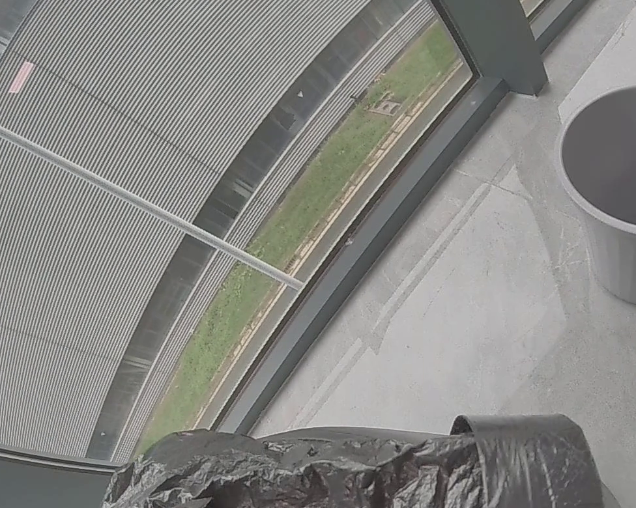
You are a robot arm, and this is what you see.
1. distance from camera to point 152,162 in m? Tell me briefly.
Depth: 0.548 m.
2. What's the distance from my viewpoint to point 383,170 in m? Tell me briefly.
Looks like 0.764 m.
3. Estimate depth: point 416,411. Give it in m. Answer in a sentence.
Its depth is about 0.519 m.
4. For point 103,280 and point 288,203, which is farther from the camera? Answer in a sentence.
It's point 288,203.
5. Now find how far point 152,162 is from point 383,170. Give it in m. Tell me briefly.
About 0.471 m.
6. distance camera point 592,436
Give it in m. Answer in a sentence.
The depth is 0.316 m.
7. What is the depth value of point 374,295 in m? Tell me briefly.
About 0.715 m from the camera.
